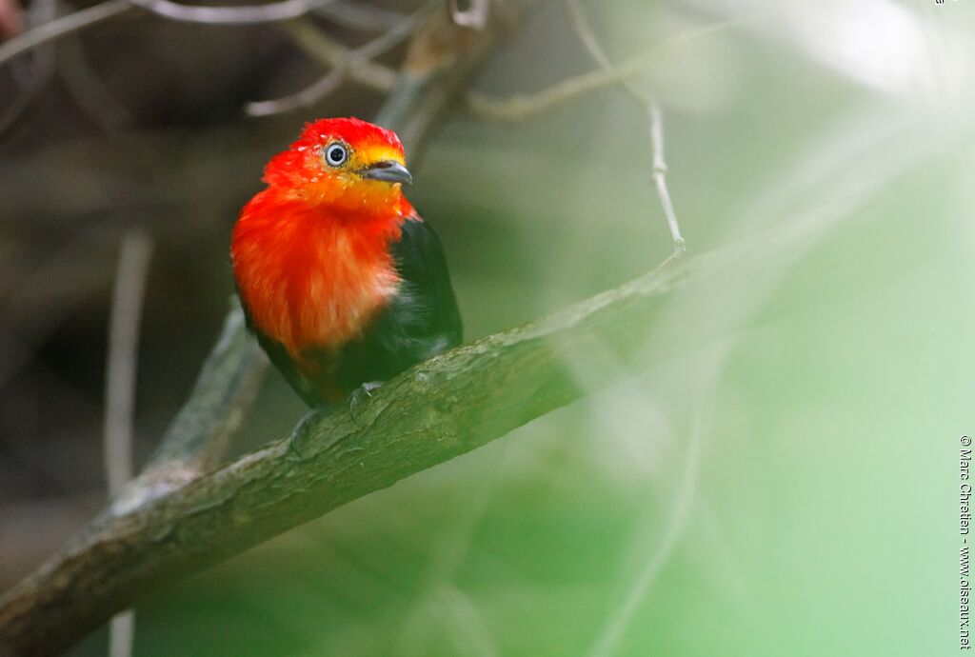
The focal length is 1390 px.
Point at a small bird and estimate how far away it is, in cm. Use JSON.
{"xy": [341, 264], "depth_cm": 34.2}
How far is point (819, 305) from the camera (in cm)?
29.6
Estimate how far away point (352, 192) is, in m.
0.342
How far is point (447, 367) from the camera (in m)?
0.316
